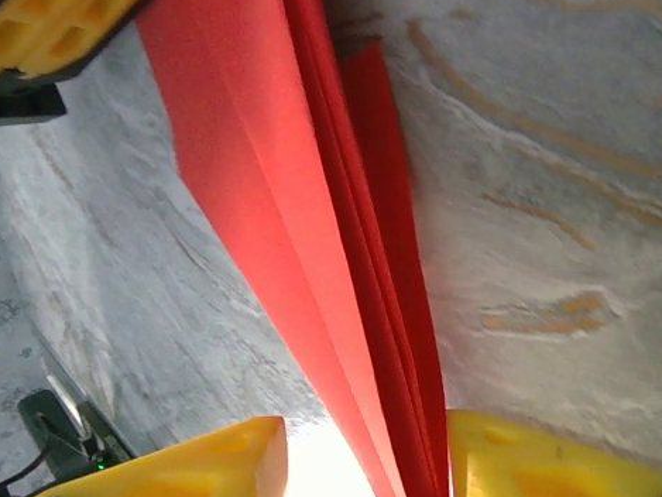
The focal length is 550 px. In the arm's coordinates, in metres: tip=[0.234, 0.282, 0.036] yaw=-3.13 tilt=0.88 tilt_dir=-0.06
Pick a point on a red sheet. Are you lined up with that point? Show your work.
Red sheet: pixel (292, 165)
Spot straight below the gripper: (415, 408)
Offset right in the picture ≈ -0.036 m
Offset up in the picture ≈ 0.037 m
Picture right, in the arm's axes = (cos(yaw), sin(yaw)) = (cos(-3.13), sin(-3.13)) = (-1.000, -0.012)
Picture up, in the arm's axes = (-sin(yaw), cos(yaw)) = (0.012, -1.000)
Move = offset right × picture right + offset up × picture up = -0.036 × (-1.000, -0.012) + 0.037 × (0.012, -1.000) = (0.036, -0.037) m
Target = tip + move = (0.234, 0.282) + (0.036, -0.037) = (0.270, 0.245) m
Distance to move = √(0.036² + (-0.037)²) = 0.052 m
Lined up (within 0.02 m)? 0.052 ≥ 0.02, so no
